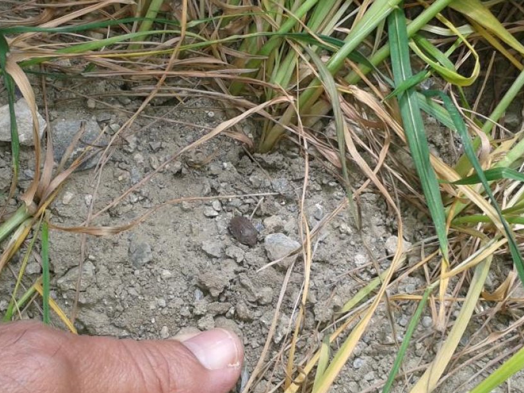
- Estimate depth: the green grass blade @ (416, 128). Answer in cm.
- About 22.1 cm.
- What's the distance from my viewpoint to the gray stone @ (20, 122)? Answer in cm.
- About 22.8 cm.
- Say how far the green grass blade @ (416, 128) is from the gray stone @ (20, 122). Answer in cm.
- About 9.8 cm.
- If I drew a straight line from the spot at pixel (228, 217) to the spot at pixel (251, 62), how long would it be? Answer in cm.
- About 4.0 cm.
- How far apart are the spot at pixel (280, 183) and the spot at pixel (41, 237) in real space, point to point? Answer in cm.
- About 6.1 cm.
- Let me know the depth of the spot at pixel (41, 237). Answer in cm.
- About 22.3 cm.
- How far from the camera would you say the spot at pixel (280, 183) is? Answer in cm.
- About 23.3 cm.
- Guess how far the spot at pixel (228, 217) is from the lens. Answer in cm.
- About 23.0 cm.
